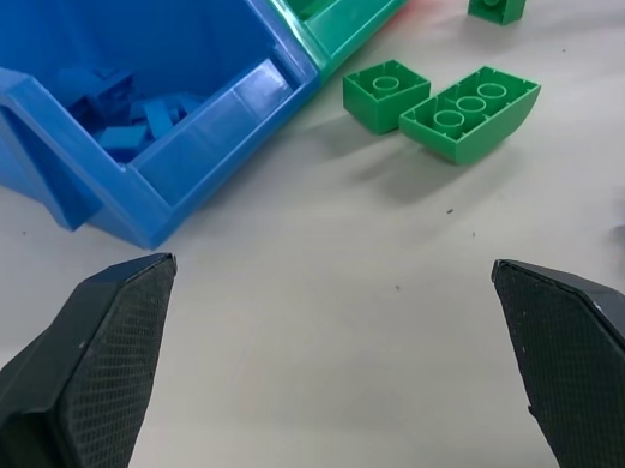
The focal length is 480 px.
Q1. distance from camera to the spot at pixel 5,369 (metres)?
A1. 0.061

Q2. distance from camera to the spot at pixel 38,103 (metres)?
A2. 0.149

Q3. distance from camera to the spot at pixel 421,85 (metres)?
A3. 0.225

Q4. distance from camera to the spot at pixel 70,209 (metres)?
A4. 0.188

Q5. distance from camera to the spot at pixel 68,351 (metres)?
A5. 0.063

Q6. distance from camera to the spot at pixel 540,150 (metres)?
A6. 0.215

